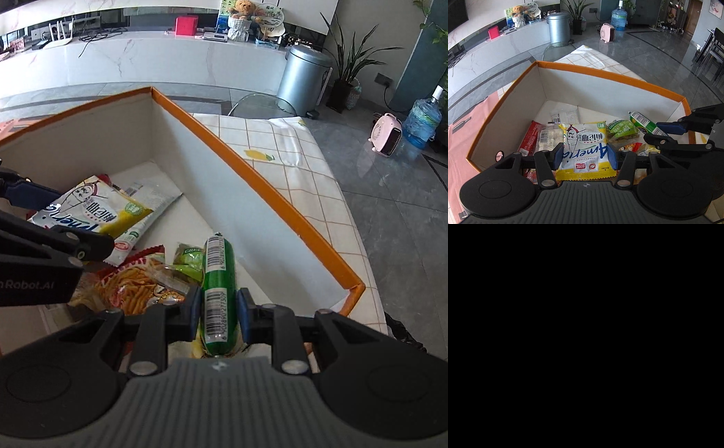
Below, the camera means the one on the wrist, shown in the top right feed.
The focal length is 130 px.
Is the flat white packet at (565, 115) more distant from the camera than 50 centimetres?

Nope.

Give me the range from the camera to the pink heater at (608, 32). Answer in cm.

The pink heater at (608, 32) is at a depth of 128.6 centimetres.

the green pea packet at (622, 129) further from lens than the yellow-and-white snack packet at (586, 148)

Yep.

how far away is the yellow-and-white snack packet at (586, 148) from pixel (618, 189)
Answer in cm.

The direct distance between pixel (618, 189) and the yellow-and-white snack packet at (586, 148) works out to 8.9 centimetres.

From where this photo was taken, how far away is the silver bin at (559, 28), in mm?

The distance between the lens and the silver bin at (559, 28) is 1131 millimetres.

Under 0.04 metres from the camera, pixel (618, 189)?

Nope.

